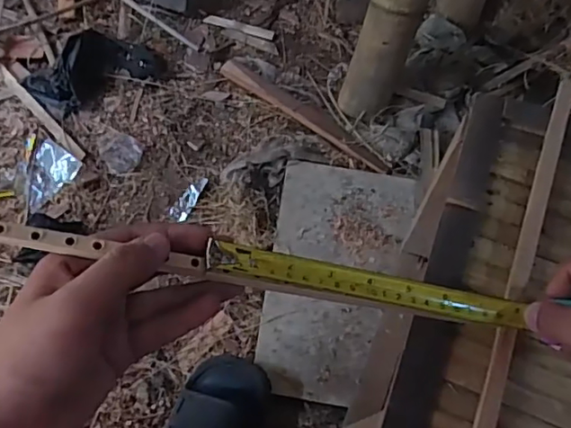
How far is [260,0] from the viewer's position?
107.1cm

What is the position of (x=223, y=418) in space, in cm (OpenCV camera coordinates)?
(-8.1, 26.6, 72.1)

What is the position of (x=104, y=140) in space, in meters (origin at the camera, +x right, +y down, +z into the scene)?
(-0.298, -0.121, 0.900)

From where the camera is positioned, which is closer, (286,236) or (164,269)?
(164,269)

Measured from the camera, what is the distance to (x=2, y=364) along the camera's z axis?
255mm

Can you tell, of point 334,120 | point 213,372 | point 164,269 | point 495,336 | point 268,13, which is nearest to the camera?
point 164,269

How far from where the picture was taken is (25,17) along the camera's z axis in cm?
102.1

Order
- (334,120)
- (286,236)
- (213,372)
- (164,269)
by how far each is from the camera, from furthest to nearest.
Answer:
(334,120), (286,236), (213,372), (164,269)

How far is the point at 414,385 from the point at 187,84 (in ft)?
2.318

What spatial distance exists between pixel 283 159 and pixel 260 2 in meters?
0.372

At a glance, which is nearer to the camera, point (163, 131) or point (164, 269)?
point (164, 269)

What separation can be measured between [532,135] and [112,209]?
61.6 cm

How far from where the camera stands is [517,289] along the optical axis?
43.8 centimetres

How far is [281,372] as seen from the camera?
756mm

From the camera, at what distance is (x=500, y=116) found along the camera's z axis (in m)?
0.513

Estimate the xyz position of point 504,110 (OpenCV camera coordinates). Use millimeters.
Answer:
(201, -96, 516)

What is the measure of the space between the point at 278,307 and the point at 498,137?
402 millimetres

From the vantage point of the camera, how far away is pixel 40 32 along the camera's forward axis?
3.258ft

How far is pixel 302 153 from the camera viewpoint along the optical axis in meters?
0.902

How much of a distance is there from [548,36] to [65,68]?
2.689ft

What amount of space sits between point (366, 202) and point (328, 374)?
27.2 cm

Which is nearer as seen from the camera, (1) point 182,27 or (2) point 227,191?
(2) point 227,191

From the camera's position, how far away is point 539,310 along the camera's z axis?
1.149 feet
